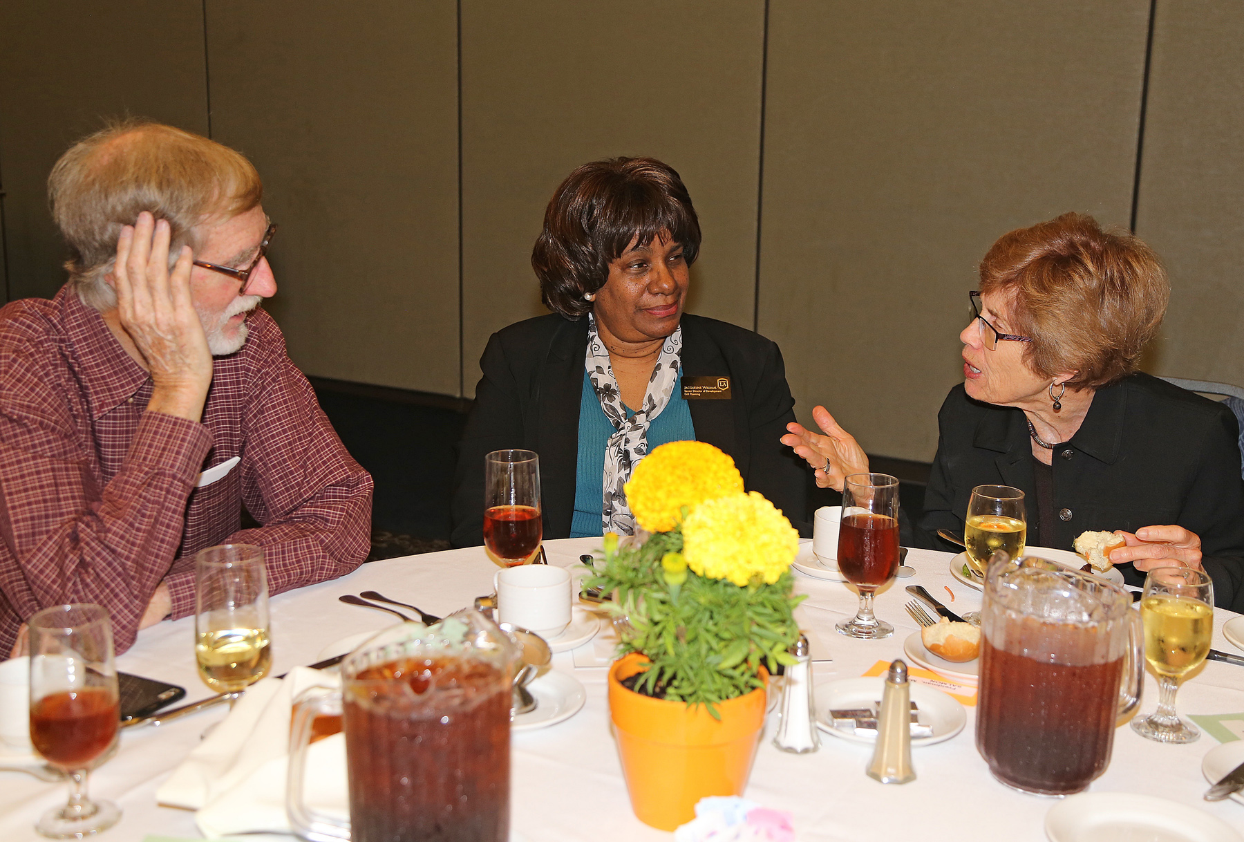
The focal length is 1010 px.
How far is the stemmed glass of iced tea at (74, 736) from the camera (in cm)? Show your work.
Edge pixels: (72, 604), (75, 837)
Actual size ≈ 22.9 cm
Apparent size = √((75 − 72)² + (837 − 604)²) = 233 px
Depth = focal length × actual size / apparent size = 1010 × 22.9 / 233 = 99.3 cm
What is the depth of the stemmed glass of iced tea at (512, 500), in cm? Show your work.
Edge pixels: (512, 449), (512, 566)
Actual size ≈ 19.4 cm
Apparent size = 566 − 449 = 117 px
Depth = focal length × actual size / apparent size = 1010 × 19.4 / 117 = 167.5 cm
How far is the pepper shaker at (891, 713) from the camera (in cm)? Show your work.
Edge pixels: (893, 660), (902, 783)
Actual size ≈ 13.7 cm
Apparent size = √((902 − 893)² + (783 − 660)²) = 123 px
Depth = focal length × actual size / apparent size = 1010 × 13.7 / 123 = 112.5 cm
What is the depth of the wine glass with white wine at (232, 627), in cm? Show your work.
Edge pixels: (232, 544), (232, 692)
Actual size ≈ 18.3 cm
Apparent size = 692 − 544 = 148 px
Depth = focal length × actual size / apparent size = 1010 × 18.3 / 148 = 124.9 cm
